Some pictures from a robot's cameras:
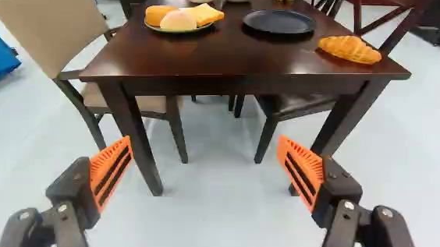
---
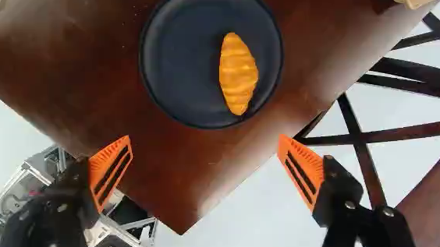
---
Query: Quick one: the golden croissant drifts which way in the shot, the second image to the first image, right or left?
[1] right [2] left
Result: [1] right
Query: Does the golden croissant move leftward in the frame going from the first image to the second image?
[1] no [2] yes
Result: [2] yes
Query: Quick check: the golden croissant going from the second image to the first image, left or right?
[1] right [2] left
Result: [1] right
